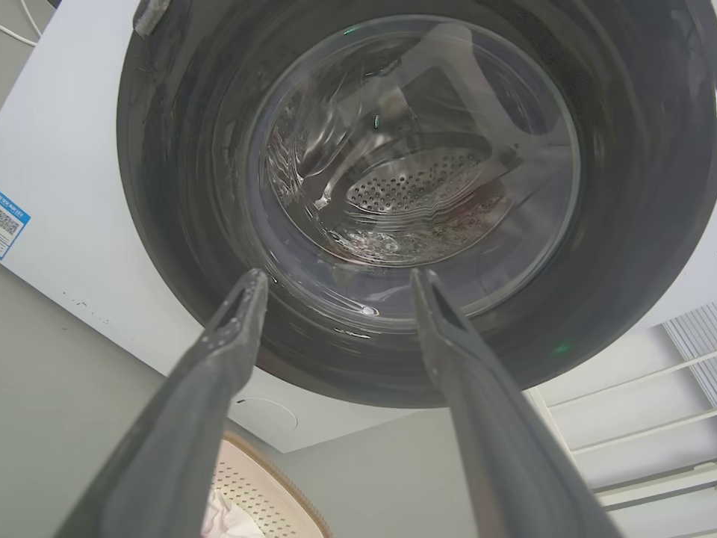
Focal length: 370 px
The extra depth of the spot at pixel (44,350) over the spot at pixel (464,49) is 207 mm.
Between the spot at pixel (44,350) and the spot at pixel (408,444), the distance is 901 mm.
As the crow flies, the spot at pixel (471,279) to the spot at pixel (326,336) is 176 mm.
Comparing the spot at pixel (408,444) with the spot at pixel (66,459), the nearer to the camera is the spot at pixel (66,459).
